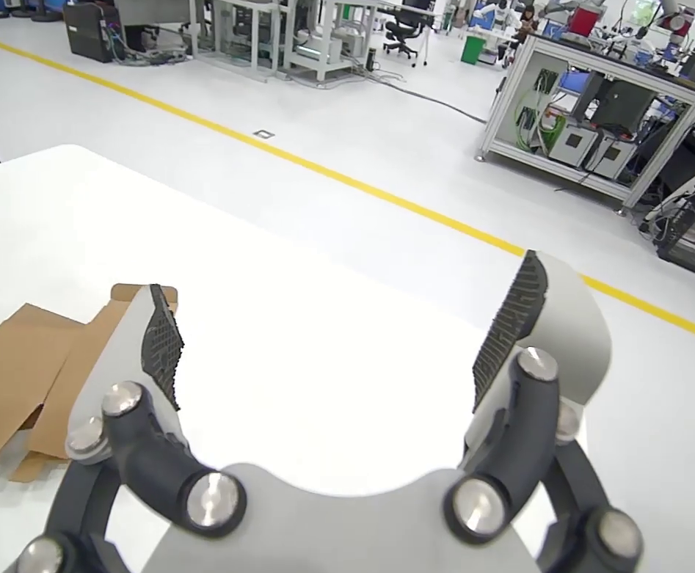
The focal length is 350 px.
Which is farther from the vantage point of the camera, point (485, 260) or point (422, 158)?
point (422, 158)

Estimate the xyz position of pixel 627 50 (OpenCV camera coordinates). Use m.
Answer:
(2.056, -1.729, 2.346)

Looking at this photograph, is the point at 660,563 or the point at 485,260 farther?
the point at 485,260

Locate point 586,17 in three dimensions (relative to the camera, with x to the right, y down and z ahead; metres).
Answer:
(1.682, -1.895, 2.253)

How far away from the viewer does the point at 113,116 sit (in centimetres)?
220.6

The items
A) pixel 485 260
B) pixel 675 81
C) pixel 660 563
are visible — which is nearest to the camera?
pixel 660 563

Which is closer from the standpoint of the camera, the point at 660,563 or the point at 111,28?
the point at 660,563

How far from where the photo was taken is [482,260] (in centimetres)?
181.0

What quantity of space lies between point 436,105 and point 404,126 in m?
0.992

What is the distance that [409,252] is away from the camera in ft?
5.720

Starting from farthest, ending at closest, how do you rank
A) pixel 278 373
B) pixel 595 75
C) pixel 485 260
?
pixel 595 75
pixel 485 260
pixel 278 373

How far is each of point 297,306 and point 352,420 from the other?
0.558ft

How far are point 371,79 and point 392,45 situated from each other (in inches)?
72.55

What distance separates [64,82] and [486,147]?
127.76 inches

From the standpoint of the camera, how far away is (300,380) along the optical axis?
1.324 ft

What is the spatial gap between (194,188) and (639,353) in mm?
2258

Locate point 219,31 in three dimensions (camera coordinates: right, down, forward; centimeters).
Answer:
(-135.4, -261.7, 344.1)

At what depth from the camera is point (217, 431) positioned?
349 millimetres

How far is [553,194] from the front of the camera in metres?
2.587

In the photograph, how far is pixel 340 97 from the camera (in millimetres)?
3285

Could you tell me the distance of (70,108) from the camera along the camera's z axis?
2.175 m

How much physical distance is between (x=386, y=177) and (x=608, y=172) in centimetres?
172.5

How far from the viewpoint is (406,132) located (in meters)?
2.951
